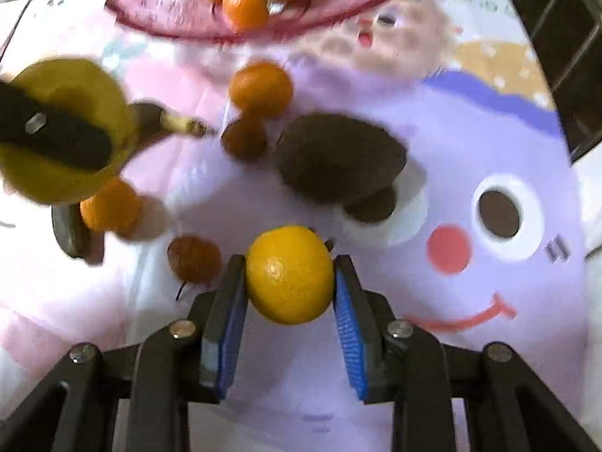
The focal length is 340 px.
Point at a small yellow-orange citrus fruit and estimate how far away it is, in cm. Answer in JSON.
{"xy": [290, 274], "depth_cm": 9.9}
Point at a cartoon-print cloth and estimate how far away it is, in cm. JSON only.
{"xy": [482, 150], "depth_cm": 22.9}
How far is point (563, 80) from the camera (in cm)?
35.6
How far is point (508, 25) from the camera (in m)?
0.30
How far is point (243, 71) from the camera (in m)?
0.22
